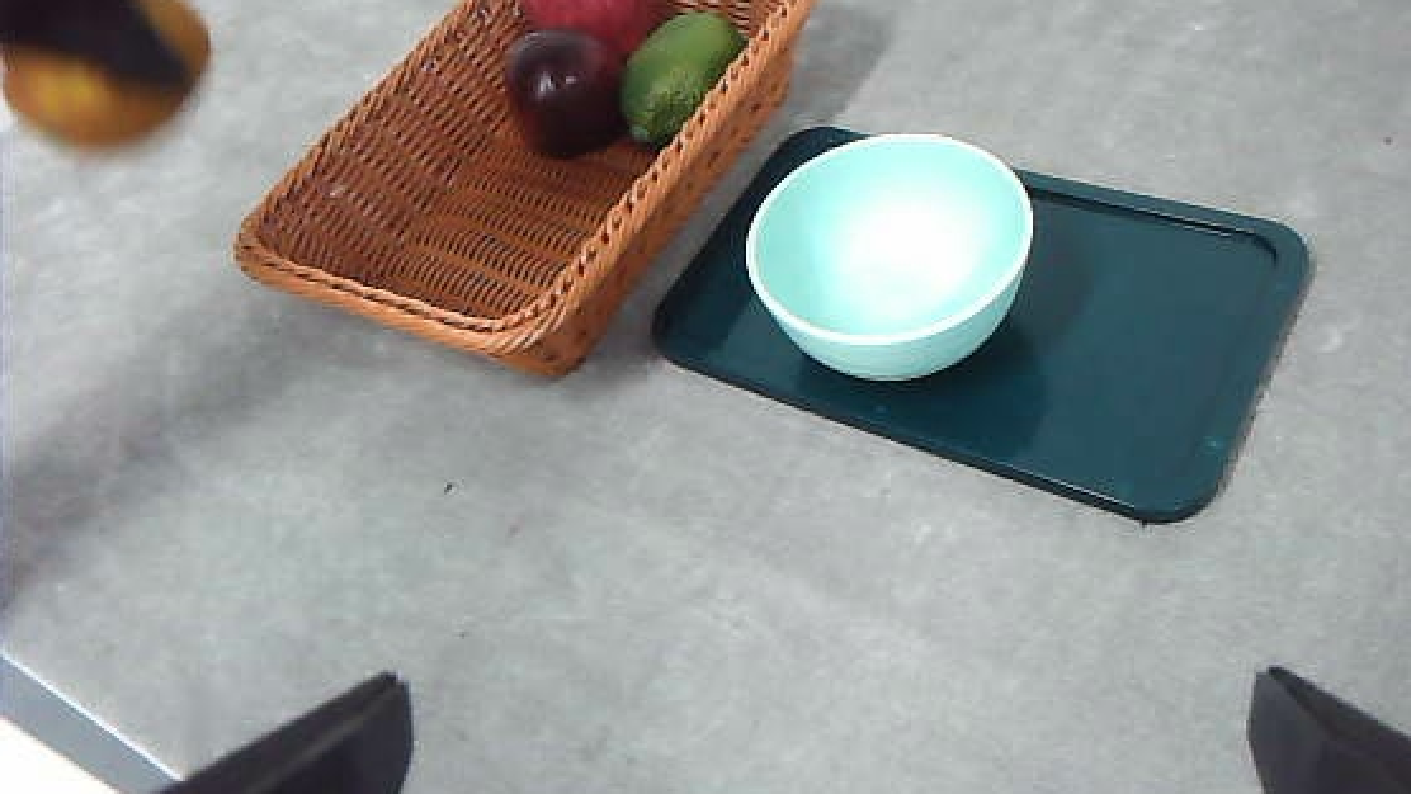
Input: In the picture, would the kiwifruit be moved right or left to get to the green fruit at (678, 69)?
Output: right
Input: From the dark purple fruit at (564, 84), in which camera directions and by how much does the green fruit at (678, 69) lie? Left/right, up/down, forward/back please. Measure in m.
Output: right 0.057 / up 0.006 / back 0.005
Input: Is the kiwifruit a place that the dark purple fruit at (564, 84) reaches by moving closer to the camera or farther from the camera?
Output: closer
